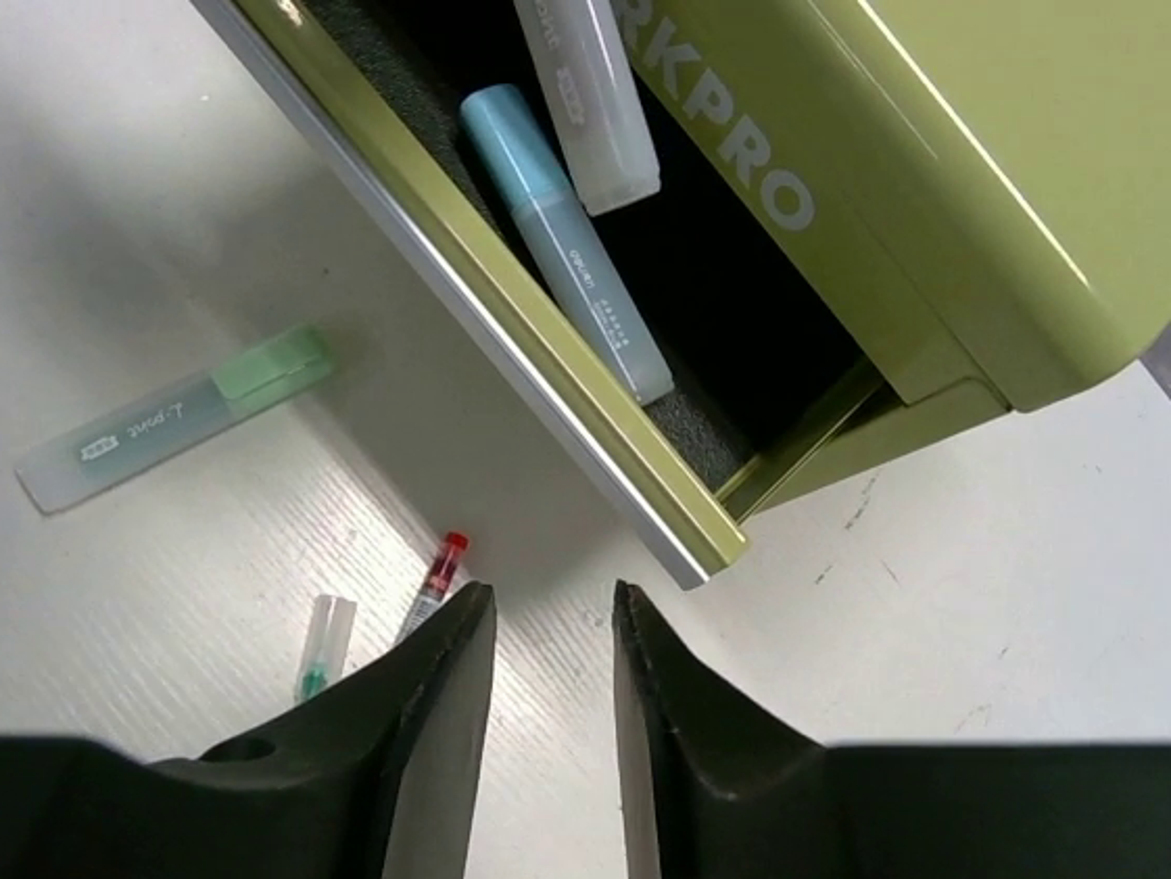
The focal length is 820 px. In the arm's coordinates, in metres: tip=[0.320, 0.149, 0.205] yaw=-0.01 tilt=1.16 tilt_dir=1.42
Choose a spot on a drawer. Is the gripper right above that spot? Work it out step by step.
Drawer: at (399, 67)
Spot straight below the gripper: (424, 668)
Error right in the picture: about -0.031 m
Error up in the picture: about 0.199 m
Picture right, in the arm's axes = (cos(yaw), sin(yaw)) = (cos(-0.01), sin(-0.01)) = (1.000, -0.010)
Picture up, in the arm's axes = (-sin(yaw), cos(yaw)) = (0.010, 1.000)
Move = error right * picture right + error up * picture up = -0.031 * (1.000, -0.010) + 0.199 * (0.010, 1.000) = (-0.029, 0.199) m
Goal = tip + move = (0.320, 0.149) + (-0.029, 0.199) = (0.291, 0.348) m
Length of the move = sqrt((-0.029)^2 + 0.199^2) = 0.201 m
Lined up (within 0.02 m)? 0.201 >= 0.02, so no
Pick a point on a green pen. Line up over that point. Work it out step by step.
Green pen: at (180, 416)
Spot straight below the gripper: (424, 668)
Error right in the picture: about -0.099 m
Error up in the picture: about 0.091 m
Picture right, in the arm's axes = (cos(yaw), sin(yaw)) = (cos(-0.01), sin(-0.01)) = (1.000, -0.010)
Picture up, in the arm's axes = (-sin(yaw), cos(yaw)) = (0.010, 1.000)
Move = error right * picture right + error up * picture up = -0.099 * (1.000, -0.010) + 0.091 * (0.010, 1.000) = (-0.098, 0.092) m
Goal = tip + move = (0.320, 0.149) + (-0.098, 0.092) = (0.222, 0.241) m
Length of the move = sqrt((-0.098)^2 + 0.092^2) = 0.134 m
Lined up to begin with (within 0.02 m)? 0.134 >= 0.02, so no
